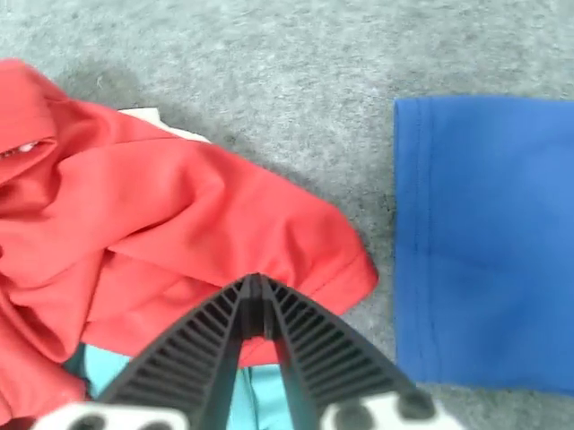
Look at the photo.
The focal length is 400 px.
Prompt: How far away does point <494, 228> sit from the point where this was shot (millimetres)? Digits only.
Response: 203

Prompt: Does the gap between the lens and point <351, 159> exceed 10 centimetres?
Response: Yep.

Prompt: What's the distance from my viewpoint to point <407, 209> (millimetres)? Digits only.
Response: 208

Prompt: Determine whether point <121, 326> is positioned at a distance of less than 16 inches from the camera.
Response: Yep.

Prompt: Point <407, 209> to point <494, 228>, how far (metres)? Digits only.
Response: 0.043

